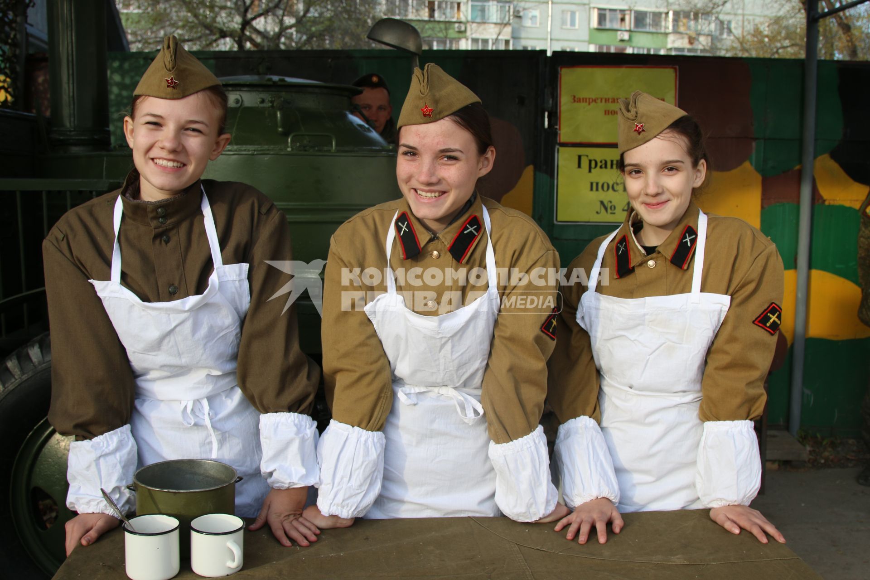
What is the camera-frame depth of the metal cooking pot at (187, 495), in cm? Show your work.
Edges: (133, 477), (242, 478)
Physical size across the line of sight ≈ 26.9 cm
Size in the image = sqrt((242 - 133)^2 + (478 - 477)^2) = 109 px
Focal length ≈ 750 px
Distance = focal length * physical size / size in the image = 750 * 26.9 / 109 = 185.1 cm
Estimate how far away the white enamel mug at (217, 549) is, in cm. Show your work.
Edges: (217, 513), (217, 576)
Physical size across the line of sight ≈ 14.4 cm
Size in the image = 576 - 513 = 63 px
Distance = focal length * physical size / size in the image = 750 * 14.4 / 63 = 171.4 cm
